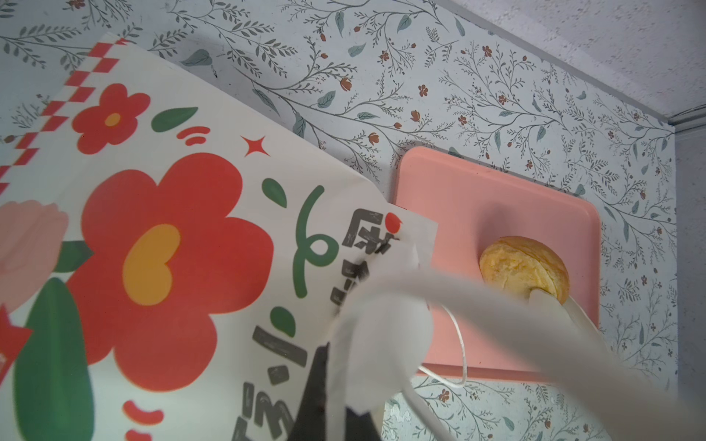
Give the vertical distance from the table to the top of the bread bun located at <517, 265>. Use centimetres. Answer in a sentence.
Measured up from the table, the highest point of the bread bun located at <517, 265> is at 8.8 centimeters.
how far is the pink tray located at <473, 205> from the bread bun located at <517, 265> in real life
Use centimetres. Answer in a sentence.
The distance separating the bread bun located at <517, 265> and the pink tray located at <473, 205> is roughly 9.4 centimeters.
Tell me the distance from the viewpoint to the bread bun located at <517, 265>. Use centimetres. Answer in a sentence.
The bread bun located at <517, 265> lies at roughly 29.8 centimeters from the camera.
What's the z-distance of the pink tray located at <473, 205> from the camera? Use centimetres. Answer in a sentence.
The pink tray located at <473, 205> appears at a camera distance of 35.7 centimeters.
